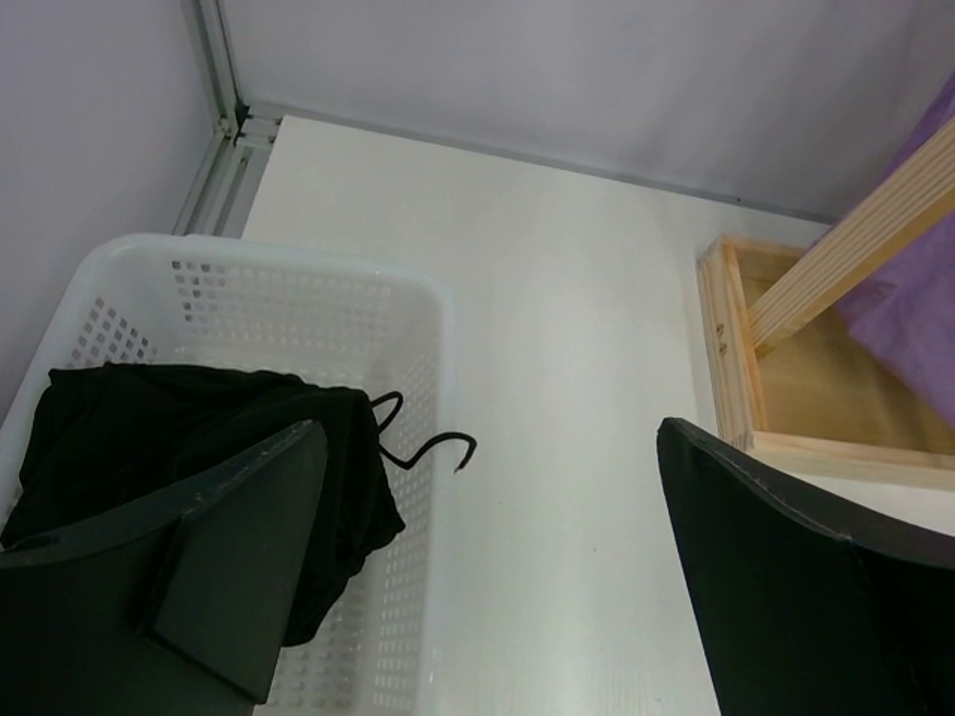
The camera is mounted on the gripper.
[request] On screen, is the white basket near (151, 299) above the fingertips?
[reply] yes
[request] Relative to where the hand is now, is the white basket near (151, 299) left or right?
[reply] left
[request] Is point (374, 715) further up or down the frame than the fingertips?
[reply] down
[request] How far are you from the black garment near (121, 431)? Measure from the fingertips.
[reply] approximately 29.9cm
